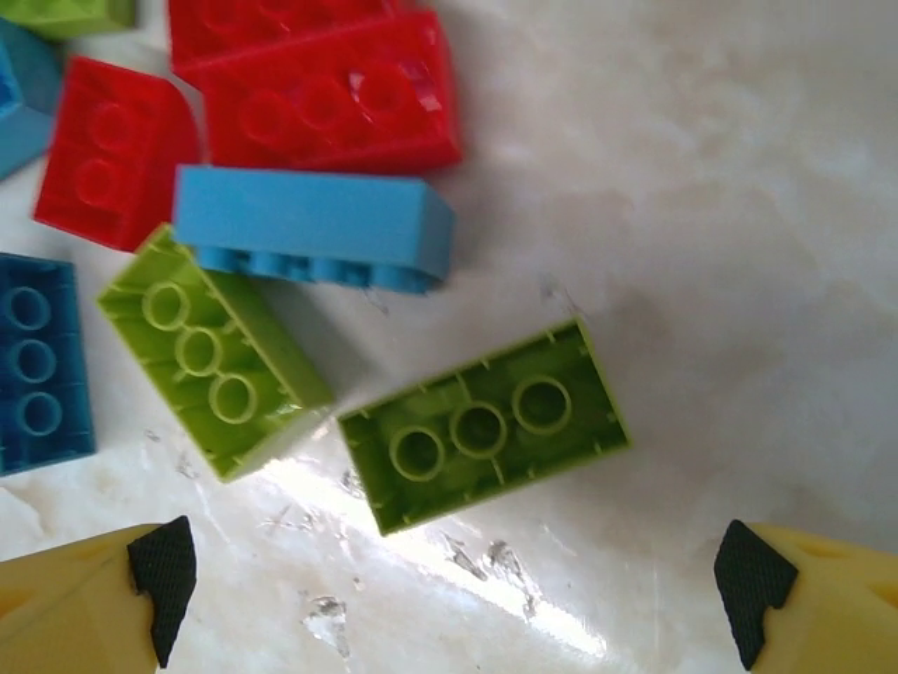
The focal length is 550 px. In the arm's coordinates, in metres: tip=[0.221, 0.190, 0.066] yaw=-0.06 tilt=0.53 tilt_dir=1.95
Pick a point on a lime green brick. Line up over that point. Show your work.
Lime green brick: pixel (481, 428)
Where the gripper would land: (489, 497)
Error right in the picture ~ -0.003 m
Error up in the picture ~ 0.015 m
Picture right, in the arm's axes = (cos(yaw), sin(yaw)) = (cos(-0.06), sin(-0.06)) = (0.998, -0.060)
Picture up, in the arm's axes = (-sin(yaw), cos(yaw)) = (0.060, 0.998)
Move = error right * picture right + error up * picture up = -0.003 * (0.998, -0.060) + 0.015 * (0.060, 0.998) = (-0.002, 0.015) m
Goal = tip + move = (0.221, 0.190) + (-0.002, 0.015) = (0.219, 0.205) m
Distance to move = sqrt((-0.002)**2 + 0.015**2) = 0.015 m
Already lined up (within 0.02 m)? 0.015 < 0.02, so yes
